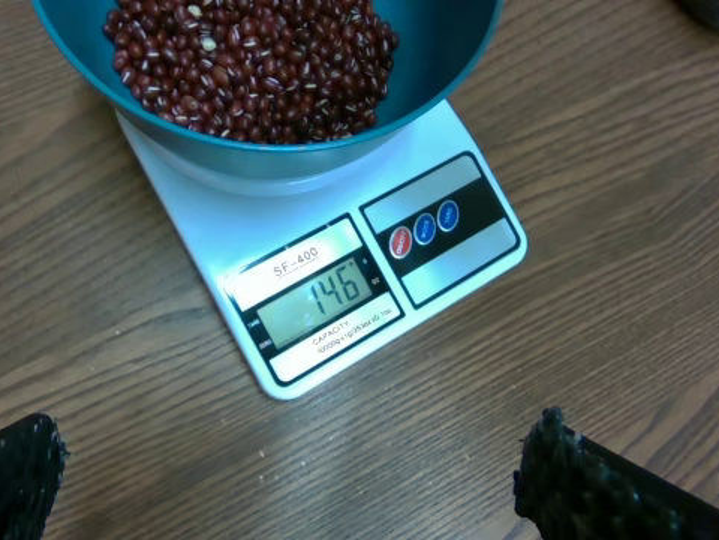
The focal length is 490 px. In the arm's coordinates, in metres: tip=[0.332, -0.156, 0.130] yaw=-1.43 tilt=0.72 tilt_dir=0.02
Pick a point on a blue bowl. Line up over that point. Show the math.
Blue bowl: pixel (445, 27)
Where the gripper would land: (267, 420)
Error right in the picture ≈ 0.067 m
Error up in the picture ≈ 0.159 m
Picture right, in the arm's axes = (cos(yaw), sin(yaw)) = (cos(-1.43), sin(-1.43)) = (0.140, -0.990)
Picture up, in the arm's axes = (-sin(yaw), cos(yaw)) = (0.990, 0.140)
Move = error right × picture right + error up × picture up = 0.067 × (0.140, -0.990) + 0.159 × (0.990, 0.140) = (0.167, -0.044) m
New position = tip + move = (0.332, -0.156) + (0.167, -0.044) = (0.499, -0.200) m
Length of the move = √(0.167² + (-0.044)²) = 0.173 m
Lined up already (within 0.02 m)? 0.173 ≥ 0.02, so no
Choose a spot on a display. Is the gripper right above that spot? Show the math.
Display: pixel (336, 290)
Where the gripper would land: (267, 420)
Error right in the picture ≈ 0.029 m
Error up in the picture ≈ 0.058 m
Picture right, in the arm's axes = (cos(yaw), sin(yaw)) = (cos(-1.43), sin(-1.43)) = (0.140, -0.990)
Picture up, in the arm's axes = (-sin(yaw), cos(yaw)) = (0.990, 0.140)
Move = error right × picture right + error up × picture up = 0.029 × (0.140, -0.990) + 0.058 × (0.990, 0.140) = (0.061, -0.021) m
New position = tip + move = (0.332, -0.156) + (0.061, -0.021) = (0.393, -0.177) m
Length of the move = √(0.061² + (-0.021)²) = 0.065 m
Lined up (within 0.02 m)? 0.065 ≥ 0.02, so no
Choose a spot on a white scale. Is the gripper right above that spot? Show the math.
White scale: pixel (343, 252)
Where the gripper would land: (267, 420)
Error right in the picture ≈ 0.033 m
Error up in the picture ≈ 0.075 m
Picture right, in the arm's axes = (cos(yaw), sin(yaw)) = (cos(-1.43), sin(-1.43)) = (0.140, -0.990)
Picture up, in the arm's axes = (-sin(yaw), cos(yaw)) = (0.990, 0.140)
Move = error right × picture right + error up × picture up = 0.033 × (0.140, -0.990) + 0.075 × (0.990, 0.140) = (0.079, -0.022) m
New position = tip + move = (0.332, -0.156) + (0.079, -0.022) = (0.411, -0.178) m
Length of the move = √(0.079² + (-0.022)²) = 0.082 m
Lined up (within 0.02 m)? 0.082 ≥ 0.02, so no
